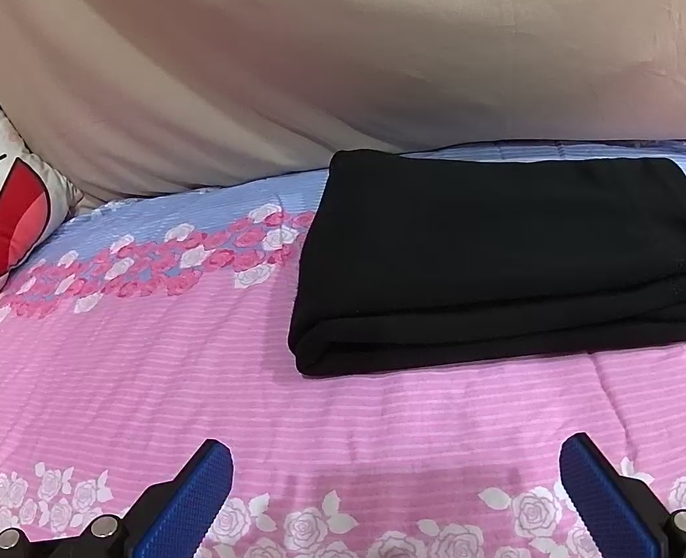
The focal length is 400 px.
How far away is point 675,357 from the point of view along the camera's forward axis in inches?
7.21

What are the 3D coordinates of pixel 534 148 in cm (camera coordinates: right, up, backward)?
(21.6, 15.7, -41.5)

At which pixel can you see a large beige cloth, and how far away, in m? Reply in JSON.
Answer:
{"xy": [395, 58], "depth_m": 0.321}

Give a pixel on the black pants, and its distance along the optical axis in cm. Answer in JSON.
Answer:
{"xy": [514, 261], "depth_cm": 21.3}

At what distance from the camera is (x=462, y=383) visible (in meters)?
0.208

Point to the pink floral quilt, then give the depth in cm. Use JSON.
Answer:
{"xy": [395, 419], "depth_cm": 19.7}

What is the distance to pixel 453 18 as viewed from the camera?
10.94 inches

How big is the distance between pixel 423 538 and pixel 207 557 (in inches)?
4.04

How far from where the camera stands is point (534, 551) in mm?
127

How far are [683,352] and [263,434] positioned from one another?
26.0 centimetres

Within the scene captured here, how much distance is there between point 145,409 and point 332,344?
13.4 centimetres

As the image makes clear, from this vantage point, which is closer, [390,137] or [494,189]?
[494,189]

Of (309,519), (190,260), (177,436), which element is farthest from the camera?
(190,260)

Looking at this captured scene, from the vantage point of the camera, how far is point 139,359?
0.273 metres

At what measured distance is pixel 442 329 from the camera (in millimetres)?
207

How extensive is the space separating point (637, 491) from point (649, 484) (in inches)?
4.41

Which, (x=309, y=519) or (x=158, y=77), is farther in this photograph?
(x=158, y=77)

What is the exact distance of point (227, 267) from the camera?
1.145 feet

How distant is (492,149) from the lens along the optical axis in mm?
428

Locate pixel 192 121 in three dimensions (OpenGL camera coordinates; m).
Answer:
(-0.177, 0.184, -0.422)
